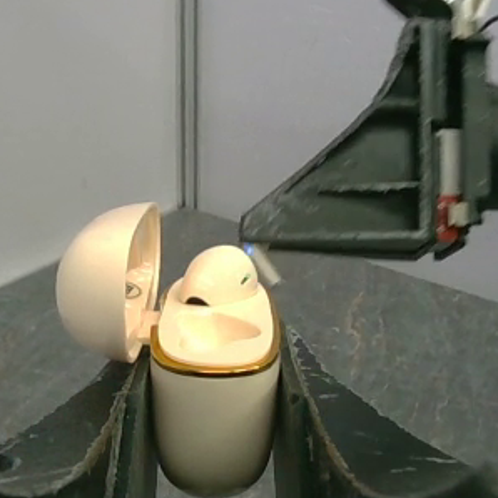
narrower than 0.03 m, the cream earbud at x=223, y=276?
yes

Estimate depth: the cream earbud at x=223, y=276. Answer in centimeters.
approximately 12.6 cm

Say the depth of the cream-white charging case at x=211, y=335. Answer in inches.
approximately 4.4 in

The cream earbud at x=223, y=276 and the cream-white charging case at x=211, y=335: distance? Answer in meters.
approximately 0.017 m

